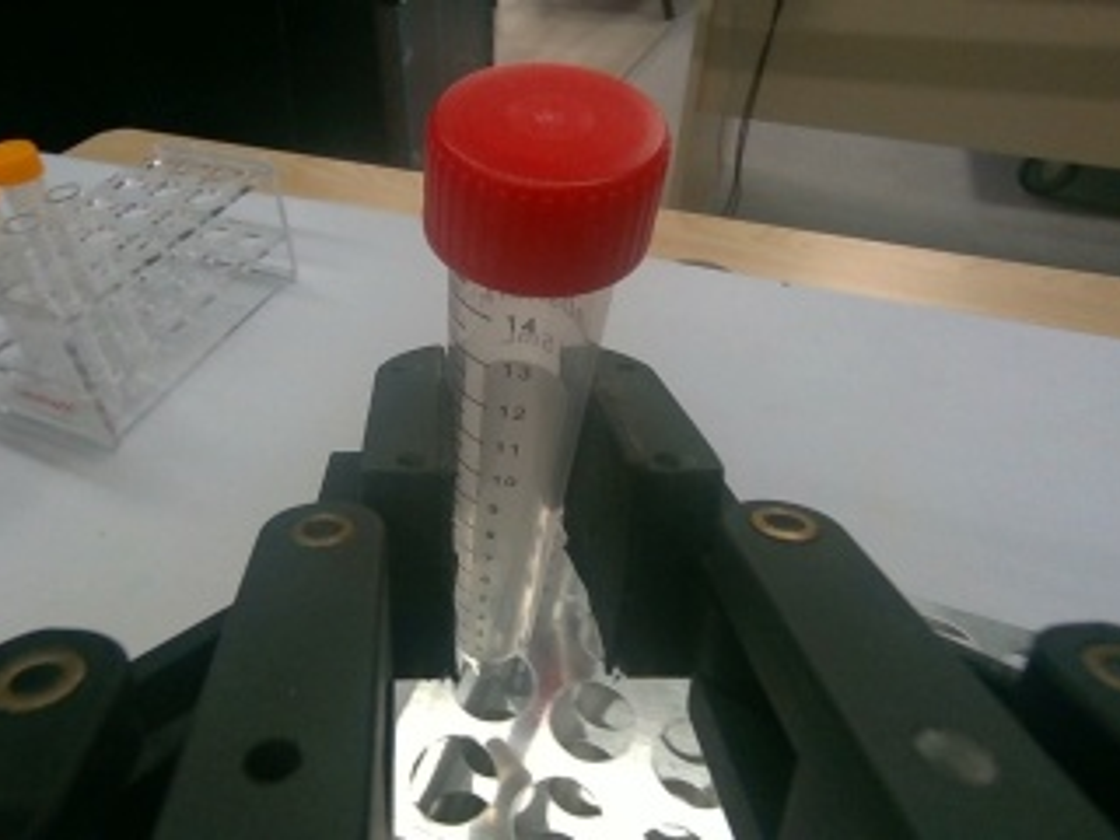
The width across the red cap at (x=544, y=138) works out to 1.9 cm.
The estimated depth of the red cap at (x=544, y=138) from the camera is 6.0 cm.
